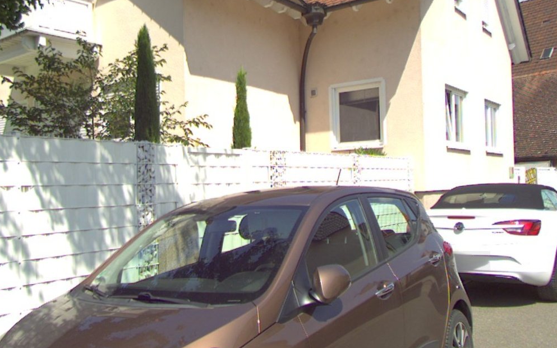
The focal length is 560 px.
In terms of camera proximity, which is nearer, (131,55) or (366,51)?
(131,55)

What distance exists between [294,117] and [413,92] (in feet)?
8.59

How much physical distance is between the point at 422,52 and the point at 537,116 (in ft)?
48.2

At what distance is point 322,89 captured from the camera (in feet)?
42.3

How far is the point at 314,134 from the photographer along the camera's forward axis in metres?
13.0

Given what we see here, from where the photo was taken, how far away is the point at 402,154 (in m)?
11.8

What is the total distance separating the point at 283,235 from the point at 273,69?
7834 mm

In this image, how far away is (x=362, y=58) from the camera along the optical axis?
12.4 m

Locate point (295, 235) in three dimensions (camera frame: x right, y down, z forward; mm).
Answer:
(122, 480, 4623)

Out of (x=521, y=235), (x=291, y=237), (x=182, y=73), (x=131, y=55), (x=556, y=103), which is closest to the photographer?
(x=291, y=237)

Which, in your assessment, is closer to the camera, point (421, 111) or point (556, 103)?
point (421, 111)

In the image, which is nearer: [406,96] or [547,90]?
[406,96]

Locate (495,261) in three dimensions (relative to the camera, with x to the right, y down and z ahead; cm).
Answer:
(259, 102, 727)

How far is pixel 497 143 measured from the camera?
669 inches

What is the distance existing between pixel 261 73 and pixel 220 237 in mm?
8040

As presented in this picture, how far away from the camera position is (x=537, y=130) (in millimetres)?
23341

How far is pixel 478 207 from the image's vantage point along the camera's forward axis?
7646mm

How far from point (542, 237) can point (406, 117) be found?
5.16 m

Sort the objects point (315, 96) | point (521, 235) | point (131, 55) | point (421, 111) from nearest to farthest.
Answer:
1. point (521, 235)
2. point (131, 55)
3. point (421, 111)
4. point (315, 96)

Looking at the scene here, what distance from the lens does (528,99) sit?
2599 centimetres

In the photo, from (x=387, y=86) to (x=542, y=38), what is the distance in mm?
20883

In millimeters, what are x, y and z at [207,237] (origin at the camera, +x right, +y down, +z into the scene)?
(-539, 461, 4161)

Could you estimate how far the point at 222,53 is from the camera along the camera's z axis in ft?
35.3
